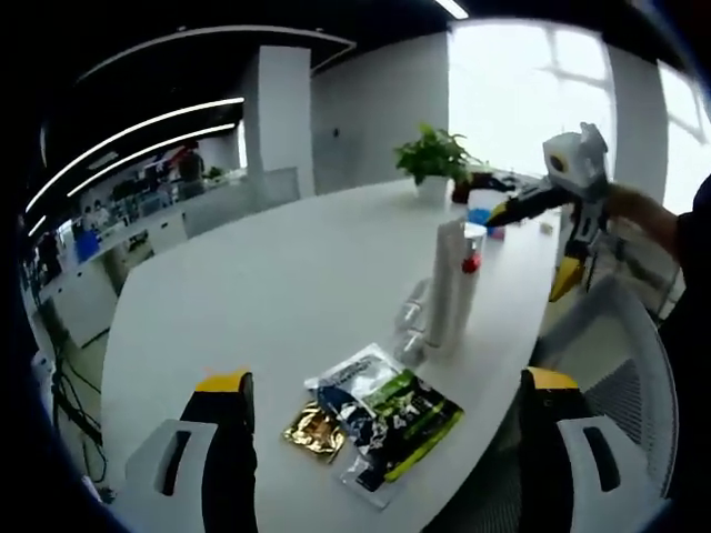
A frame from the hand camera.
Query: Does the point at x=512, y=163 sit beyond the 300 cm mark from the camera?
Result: No
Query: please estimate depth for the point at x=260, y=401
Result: 0.235 m
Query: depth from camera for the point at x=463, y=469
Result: 0.165 m
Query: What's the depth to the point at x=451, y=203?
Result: 1.025 m
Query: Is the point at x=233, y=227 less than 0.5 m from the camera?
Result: No
